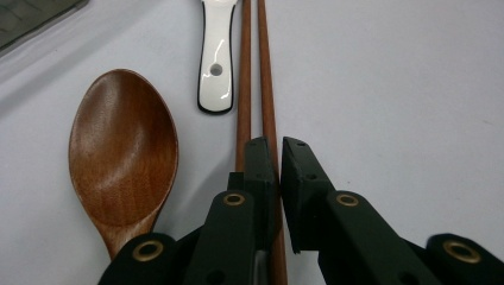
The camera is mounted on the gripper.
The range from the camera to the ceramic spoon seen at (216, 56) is 12.8 cm.
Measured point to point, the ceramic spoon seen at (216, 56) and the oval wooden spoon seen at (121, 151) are 6.4 cm apart.
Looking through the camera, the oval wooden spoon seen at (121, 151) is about 10.3 cm away.
